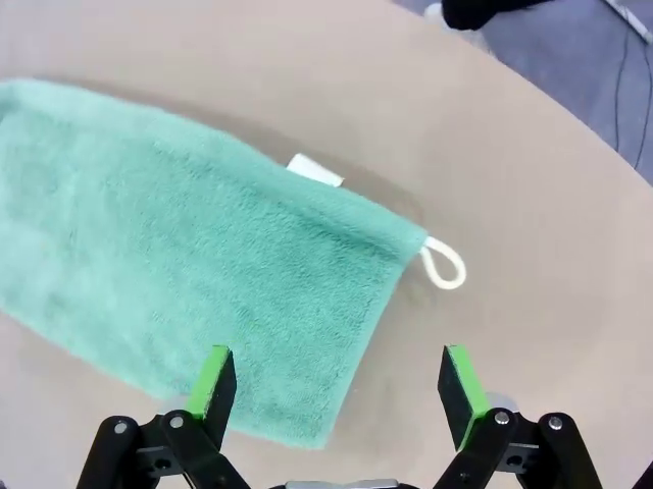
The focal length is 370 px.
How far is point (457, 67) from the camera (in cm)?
20.0
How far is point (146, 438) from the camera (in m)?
0.085
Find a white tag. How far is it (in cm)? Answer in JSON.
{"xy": [314, 170], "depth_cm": 20.9}
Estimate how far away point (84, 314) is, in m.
0.224
